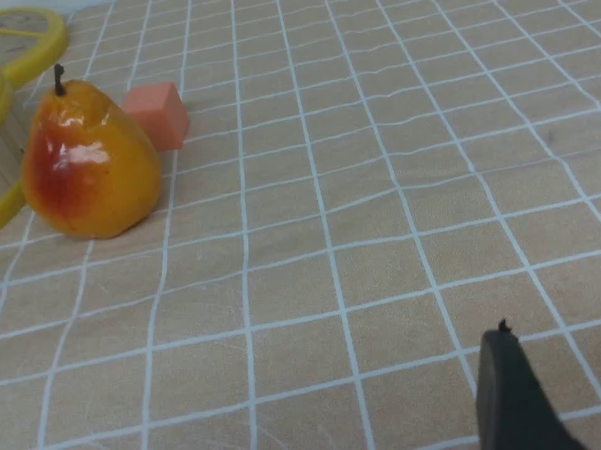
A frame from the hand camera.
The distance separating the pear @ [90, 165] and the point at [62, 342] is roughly 10.2 cm.
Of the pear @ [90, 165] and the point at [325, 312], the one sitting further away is the pear @ [90, 165].
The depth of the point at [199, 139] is 45.3 cm.
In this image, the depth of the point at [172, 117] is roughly 43.2 cm.
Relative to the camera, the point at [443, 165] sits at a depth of 36.7 cm.
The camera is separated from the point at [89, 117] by 34.4 cm.
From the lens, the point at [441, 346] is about 26.6 cm away.
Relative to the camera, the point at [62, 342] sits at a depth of 31.9 cm.
